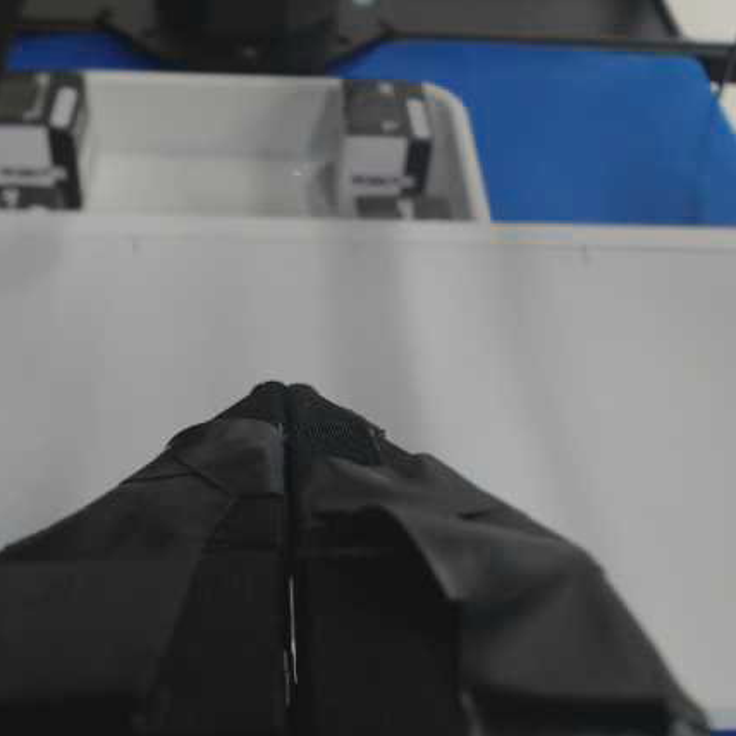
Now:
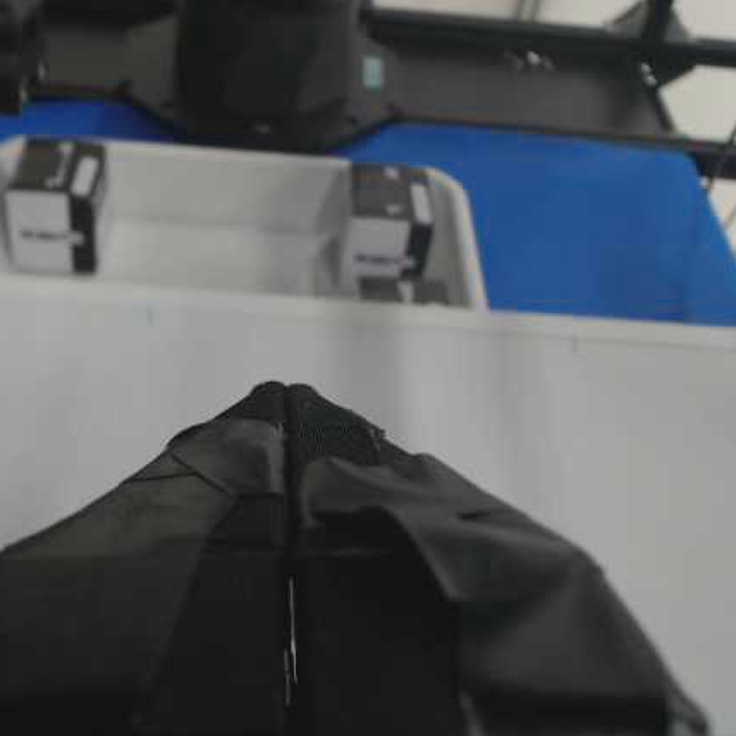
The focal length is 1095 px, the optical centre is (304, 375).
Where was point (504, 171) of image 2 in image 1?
[504, 83]
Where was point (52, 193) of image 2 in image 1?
[30, 126]
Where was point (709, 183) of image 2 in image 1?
[719, 87]
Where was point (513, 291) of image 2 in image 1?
[516, 202]
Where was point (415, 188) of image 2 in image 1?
[411, 104]
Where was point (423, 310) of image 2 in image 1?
[424, 226]
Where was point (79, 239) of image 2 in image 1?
[62, 174]
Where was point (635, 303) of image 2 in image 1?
[646, 213]
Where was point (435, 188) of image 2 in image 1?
[433, 104]
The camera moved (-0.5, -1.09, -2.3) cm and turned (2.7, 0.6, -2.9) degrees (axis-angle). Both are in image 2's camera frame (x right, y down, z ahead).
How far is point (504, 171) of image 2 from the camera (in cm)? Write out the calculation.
Same point in image 1: (504, 83)
Lens distortion: small
Corrected for the turn = (504, 83) rotated by (-2.7, -0.6, 2.9) degrees = (503, 148)
Disparity in y = 148 - 171 = -23 px
Pixels from centre = 148 - 375 = -227 px
Depth = (focal length * move down - pixels from centre * move ahead) / disparity = (1095 * (-1.09) - (-227) * (-2.3)) / (-23) = (-1193.55 - 522.1) / (-23) = -1715.65 / (-23) = 74.6 cm
